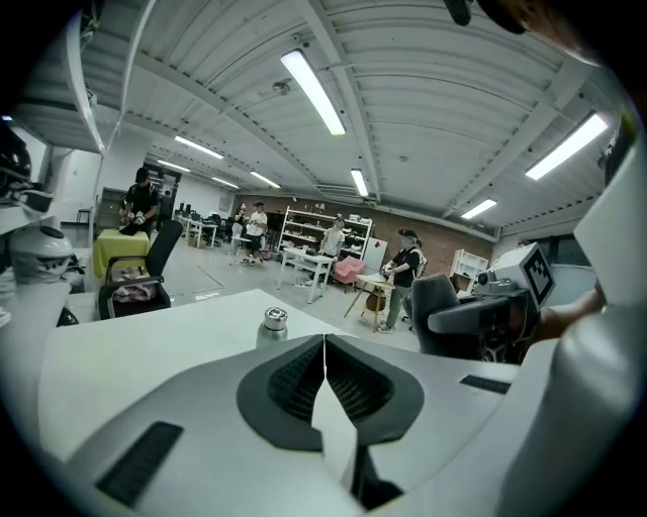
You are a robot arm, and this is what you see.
**Distance of the container at <272, 324> from camera < 0.8 feet? Return a boolean.**
False

**Pick the nearer of the point at <292, 197> and the point at <217, 266>.**
The point at <217, 266> is nearer the lens.

**Estimate depth: the point at <213, 188>. (Unit: feet)**
Somewhere near 15.5 feet.

**For this image, determine the depth of the point at <367, 175>. (Unit: feet)**
10.9 feet or so.

**how far behind the point at <258, 248>, depth-wise, is the point at <309, 239> (feet)?**
Estimated 3.0 feet.

**how far away is the point at <392, 191> from the camera in this shot
(Unit: feet)**
The depth is 12.0 feet.

**Tell me the distance between the point at <392, 191> and the container at <272, 324>. (Unit: feet)**
I get 14.3 feet.

